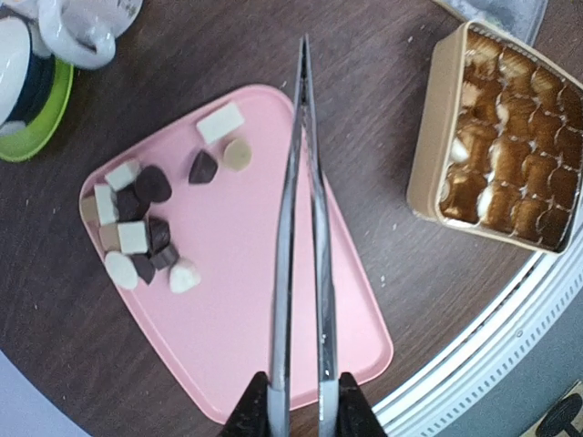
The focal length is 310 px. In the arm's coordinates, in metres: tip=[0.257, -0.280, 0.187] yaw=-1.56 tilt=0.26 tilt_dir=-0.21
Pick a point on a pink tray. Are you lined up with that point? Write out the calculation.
Pink tray: at (209, 331)
Where the gripper would land: (290, 251)
Offset right in the picture ~ -0.081 m
Offset up in the picture ~ -0.082 m
Picture right, in the arm's axes = (cos(yaw), sin(yaw)) = (cos(-1.56), sin(-1.56)) = (0.011, -1.000)
Picture up, in the arm's axes = (-sin(yaw), cos(yaw)) = (1.000, 0.011)
Move = offset right * picture right + offset up * picture up = -0.081 * (0.011, -1.000) + (-0.082) * (1.000, 0.011) = (-0.083, 0.080) m
New position = tip + move = (0.257, -0.280) + (-0.083, 0.080) = (0.174, -0.200) m
Distance to move = sqrt((-0.083)**2 + 0.080**2) = 0.115 m
Lined up (within 0.02 m)? 0.115 >= 0.02, so no
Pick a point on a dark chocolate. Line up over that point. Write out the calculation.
Dark chocolate: at (203, 170)
Where the gripper would land: (290, 251)
Offset right in the picture ~ -0.069 m
Offset up in the picture ~ 0.072 m
Picture right, in the arm's axes = (cos(yaw), sin(yaw)) = (cos(-1.56), sin(-1.56)) = (0.011, -1.000)
Picture up, in the arm's axes = (-sin(yaw), cos(yaw)) = (1.000, 0.011)
Move = offset right * picture right + offset up * picture up = -0.069 * (0.011, -1.000) + 0.072 * (1.000, 0.011) = (0.071, 0.070) m
New position = tip + move = (0.257, -0.280) + (0.071, 0.070) = (0.328, -0.210) m
Distance to move = sqrt(0.071**2 + 0.070**2) = 0.100 m
Lined up before the move (within 0.02 m)? 0.100 >= 0.02, so no
